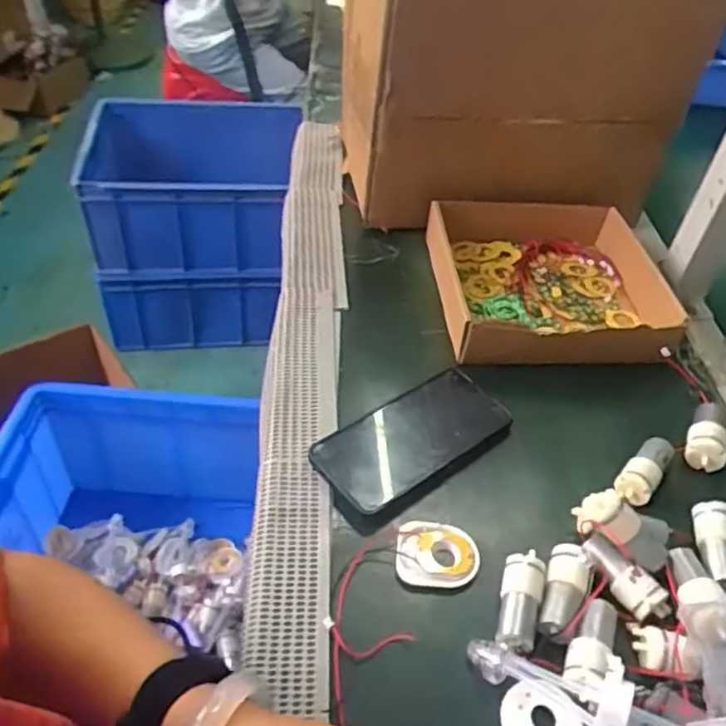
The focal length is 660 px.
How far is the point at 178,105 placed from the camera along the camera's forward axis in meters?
1.572

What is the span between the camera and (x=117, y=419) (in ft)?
3.123

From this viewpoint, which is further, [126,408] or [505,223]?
[126,408]

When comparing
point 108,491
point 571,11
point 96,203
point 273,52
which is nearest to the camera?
point 571,11

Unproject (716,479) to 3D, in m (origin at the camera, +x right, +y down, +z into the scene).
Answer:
(0.289, 0.095, 0.543)

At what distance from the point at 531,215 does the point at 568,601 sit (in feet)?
1.443

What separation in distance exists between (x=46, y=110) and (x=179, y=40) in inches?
39.42

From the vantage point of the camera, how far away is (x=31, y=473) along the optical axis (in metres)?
0.927

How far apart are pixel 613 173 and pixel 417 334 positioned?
1.011ft

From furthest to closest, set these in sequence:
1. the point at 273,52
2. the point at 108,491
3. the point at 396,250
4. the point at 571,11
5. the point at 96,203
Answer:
1. the point at 273,52
2. the point at 96,203
3. the point at 108,491
4. the point at 396,250
5. the point at 571,11

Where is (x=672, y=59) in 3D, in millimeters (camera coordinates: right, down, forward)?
(299, -294, 643)

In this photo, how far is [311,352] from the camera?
637 millimetres

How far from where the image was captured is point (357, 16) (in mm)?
688

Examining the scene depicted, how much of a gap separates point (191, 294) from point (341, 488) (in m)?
1.118

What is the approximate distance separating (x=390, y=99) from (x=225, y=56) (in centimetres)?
115.3

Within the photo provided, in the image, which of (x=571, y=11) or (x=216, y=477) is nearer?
(x=571, y=11)

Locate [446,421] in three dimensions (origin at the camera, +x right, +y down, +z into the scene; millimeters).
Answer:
(68, 48, 545)

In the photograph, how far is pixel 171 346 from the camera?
1586mm

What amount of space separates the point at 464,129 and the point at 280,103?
1088 millimetres

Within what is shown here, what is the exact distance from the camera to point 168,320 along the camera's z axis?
61.06 inches

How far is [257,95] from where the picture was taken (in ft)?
5.484

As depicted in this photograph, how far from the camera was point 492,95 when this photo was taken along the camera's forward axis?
2.087 feet

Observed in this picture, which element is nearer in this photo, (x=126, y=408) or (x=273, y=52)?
(x=126, y=408)
